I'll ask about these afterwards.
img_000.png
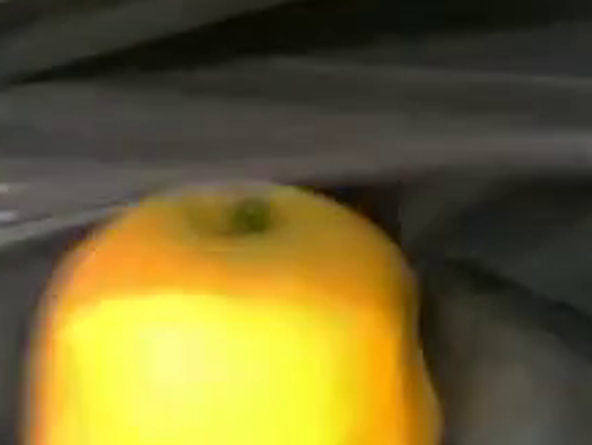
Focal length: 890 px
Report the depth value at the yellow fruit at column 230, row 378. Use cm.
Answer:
9.7 centimeters
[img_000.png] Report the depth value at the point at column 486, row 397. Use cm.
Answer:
9.6 centimeters
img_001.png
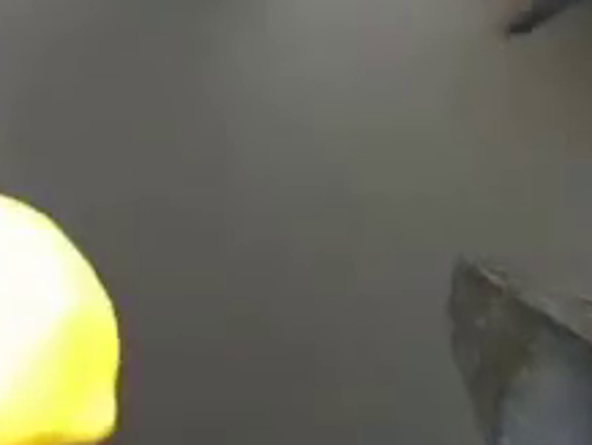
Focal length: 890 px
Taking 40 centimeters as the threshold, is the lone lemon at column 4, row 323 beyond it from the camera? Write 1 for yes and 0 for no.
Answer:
0
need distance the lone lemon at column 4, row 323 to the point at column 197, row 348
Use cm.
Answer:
7.5 centimeters
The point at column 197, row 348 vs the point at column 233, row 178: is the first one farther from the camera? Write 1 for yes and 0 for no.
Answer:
0
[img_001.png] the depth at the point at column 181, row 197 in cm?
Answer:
28.2 centimeters
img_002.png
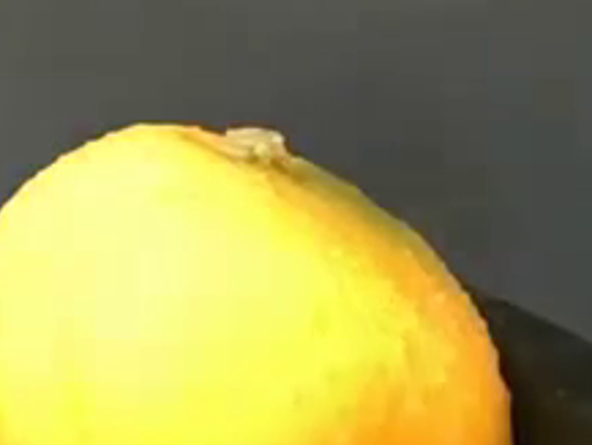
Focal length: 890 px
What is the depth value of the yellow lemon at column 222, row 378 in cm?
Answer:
6.6 centimeters
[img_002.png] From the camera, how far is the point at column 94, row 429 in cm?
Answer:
6.6 centimeters
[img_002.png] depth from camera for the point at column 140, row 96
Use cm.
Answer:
17.7 centimeters
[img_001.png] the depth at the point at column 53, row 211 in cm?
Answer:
26.2 centimeters
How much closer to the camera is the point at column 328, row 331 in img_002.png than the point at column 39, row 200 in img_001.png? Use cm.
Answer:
19.4 centimeters
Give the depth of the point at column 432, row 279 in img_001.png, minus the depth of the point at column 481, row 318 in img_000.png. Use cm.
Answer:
19.6 centimeters
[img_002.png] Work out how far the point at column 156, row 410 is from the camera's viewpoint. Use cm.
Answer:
6.5 centimeters
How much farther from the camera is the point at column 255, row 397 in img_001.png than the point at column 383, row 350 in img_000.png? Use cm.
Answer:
13.7 centimeters
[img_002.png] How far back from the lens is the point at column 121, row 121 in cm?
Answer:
17.8 centimeters
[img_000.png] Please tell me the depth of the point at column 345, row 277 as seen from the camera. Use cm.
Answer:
10.6 centimeters
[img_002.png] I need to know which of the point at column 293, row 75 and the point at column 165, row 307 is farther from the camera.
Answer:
the point at column 293, row 75
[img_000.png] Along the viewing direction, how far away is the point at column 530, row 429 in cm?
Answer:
8.9 centimeters
